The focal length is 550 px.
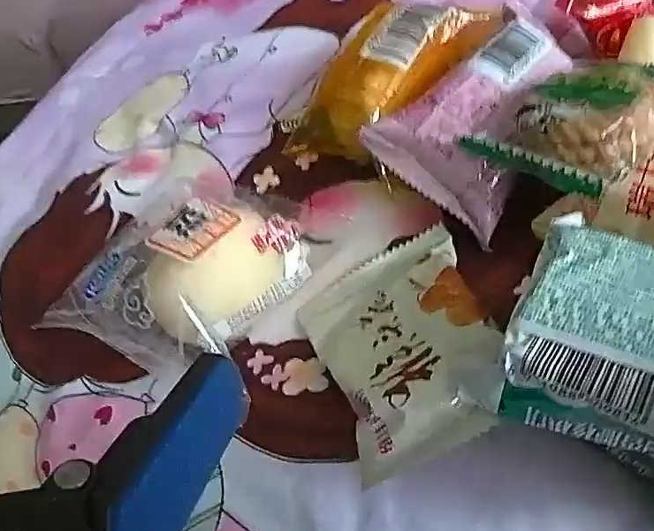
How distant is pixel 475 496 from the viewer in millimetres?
149

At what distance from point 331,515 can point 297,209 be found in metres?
0.131

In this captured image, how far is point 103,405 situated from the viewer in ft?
0.678

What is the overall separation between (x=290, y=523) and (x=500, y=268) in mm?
117

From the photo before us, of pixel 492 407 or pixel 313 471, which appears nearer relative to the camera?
pixel 492 407

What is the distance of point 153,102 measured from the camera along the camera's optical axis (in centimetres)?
30.8

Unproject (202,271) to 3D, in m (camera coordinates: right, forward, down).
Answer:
(-0.042, 0.178, 0.003)

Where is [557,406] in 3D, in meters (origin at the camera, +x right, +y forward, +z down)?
(0.053, 0.119, 0.035)

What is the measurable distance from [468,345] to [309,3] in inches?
10.79

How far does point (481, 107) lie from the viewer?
0.188 meters

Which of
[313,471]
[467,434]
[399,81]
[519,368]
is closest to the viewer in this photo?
[519,368]

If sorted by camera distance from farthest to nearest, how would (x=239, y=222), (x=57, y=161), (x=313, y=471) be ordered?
(x=57, y=161) → (x=239, y=222) → (x=313, y=471)

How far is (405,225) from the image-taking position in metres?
0.216

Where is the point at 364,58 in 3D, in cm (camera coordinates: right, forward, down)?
(1.3, 21.7, -8.6)

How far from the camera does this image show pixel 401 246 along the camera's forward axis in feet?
0.673

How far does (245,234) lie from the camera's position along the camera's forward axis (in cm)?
19.0

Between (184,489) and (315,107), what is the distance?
176 mm

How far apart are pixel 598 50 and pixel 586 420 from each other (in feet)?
0.611

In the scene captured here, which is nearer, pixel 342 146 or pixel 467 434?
pixel 467 434

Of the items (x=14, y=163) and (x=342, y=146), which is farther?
(x=14, y=163)

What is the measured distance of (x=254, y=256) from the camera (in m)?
0.189

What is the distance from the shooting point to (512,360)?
12.2 cm

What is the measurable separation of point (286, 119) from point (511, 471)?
0.194 m
